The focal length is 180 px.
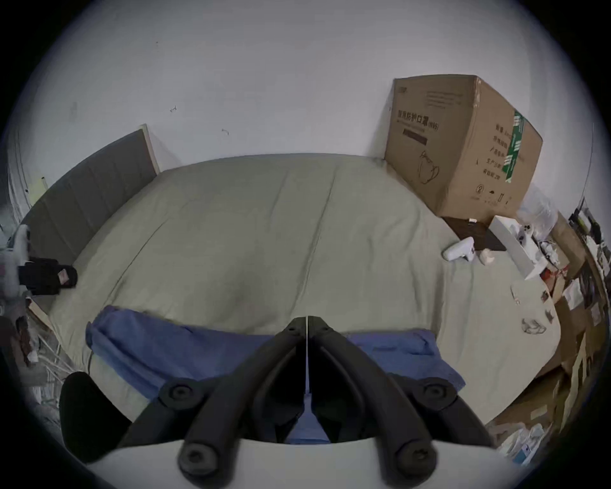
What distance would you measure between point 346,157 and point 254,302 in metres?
0.897

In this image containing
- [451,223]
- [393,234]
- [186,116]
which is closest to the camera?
[393,234]

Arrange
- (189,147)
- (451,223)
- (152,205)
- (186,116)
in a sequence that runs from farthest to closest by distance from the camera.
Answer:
(189,147)
(186,116)
(152,205)
(451,223)

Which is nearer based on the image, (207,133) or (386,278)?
(386,278)

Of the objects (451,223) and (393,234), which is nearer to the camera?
(393,234)

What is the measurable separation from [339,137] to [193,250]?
0.920 meters

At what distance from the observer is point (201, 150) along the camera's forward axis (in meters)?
0.913

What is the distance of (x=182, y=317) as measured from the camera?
0.264 metres

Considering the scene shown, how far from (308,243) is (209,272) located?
226 mm

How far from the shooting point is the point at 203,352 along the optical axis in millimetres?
216

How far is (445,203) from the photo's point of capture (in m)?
0.484

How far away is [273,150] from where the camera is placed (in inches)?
37.35

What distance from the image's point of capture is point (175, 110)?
70.3 centimetres

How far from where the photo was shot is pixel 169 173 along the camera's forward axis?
873 millimetres

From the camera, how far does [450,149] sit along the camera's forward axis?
40.4 cm

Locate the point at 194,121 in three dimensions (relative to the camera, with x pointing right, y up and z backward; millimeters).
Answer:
(-661, 732, -777)

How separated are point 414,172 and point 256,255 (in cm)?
71.0

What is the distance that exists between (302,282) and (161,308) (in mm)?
293

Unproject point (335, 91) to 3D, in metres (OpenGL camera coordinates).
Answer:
(0.157, 0.796, -0.710)

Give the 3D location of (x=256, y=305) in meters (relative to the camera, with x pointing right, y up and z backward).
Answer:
(-0.085, -0.106, -0.296)

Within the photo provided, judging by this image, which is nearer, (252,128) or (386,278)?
(386,278)

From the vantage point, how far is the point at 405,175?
721 millimetres

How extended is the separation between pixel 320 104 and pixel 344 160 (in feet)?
1.109
